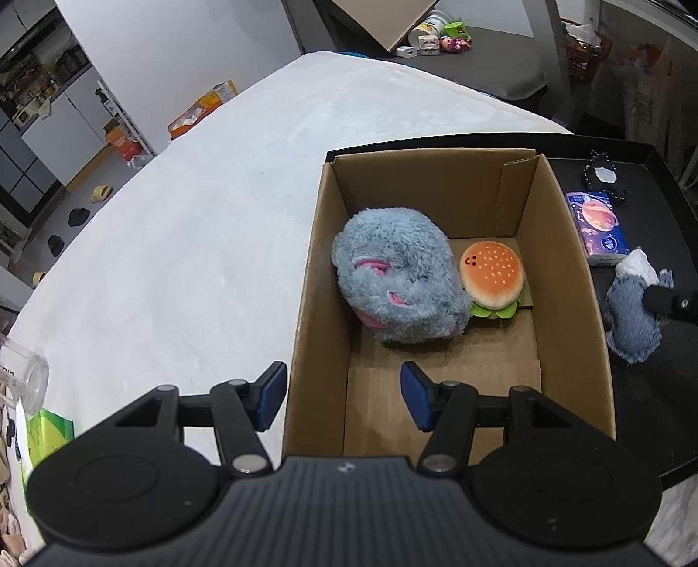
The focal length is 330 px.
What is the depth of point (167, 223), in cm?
40.7
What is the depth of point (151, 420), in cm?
7.8
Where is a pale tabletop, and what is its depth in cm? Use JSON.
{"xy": [196, 240], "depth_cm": 36.8}
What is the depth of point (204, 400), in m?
0.090
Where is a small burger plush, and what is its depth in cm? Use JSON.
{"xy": [493, 277], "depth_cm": 20.3}
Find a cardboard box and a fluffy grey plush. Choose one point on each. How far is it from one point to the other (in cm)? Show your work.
Cardboard box: at (562, 261), depth ≈ 16.1 cm
Fluffy grey plush: at (397, 279), depth ≈ 18.8 cm
Gap in the image plane ≈ 10.0 cm
Depth gap = 18.8 − 16.1 = 2.7 cm
Straight-line distance = √(gap in the image plane² + depth gap²) = √(10.0² + 2.7²) = 10.4 cm
